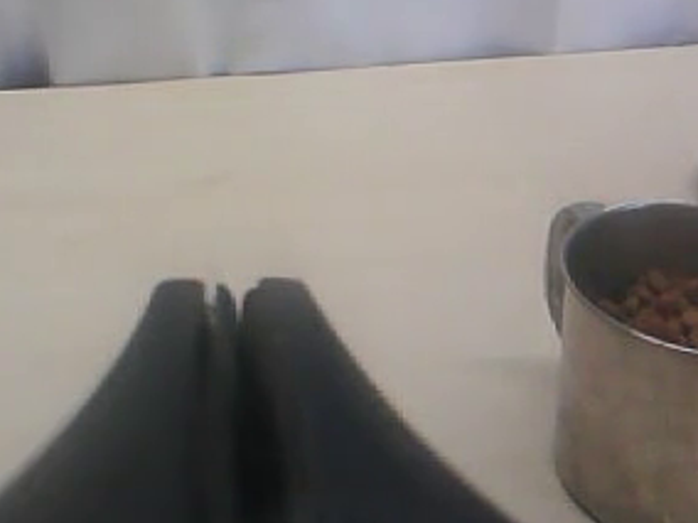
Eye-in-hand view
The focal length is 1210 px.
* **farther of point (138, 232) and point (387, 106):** point (387, 106)
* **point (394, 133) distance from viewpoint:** 0.630 meters
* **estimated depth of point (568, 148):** 0.611 meters
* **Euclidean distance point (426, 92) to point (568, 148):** 0.097 meters
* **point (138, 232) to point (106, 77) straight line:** 0.170 meters
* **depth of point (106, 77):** 0.687 meters
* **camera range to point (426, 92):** 0.672 meters
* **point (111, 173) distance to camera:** 0.601 meters
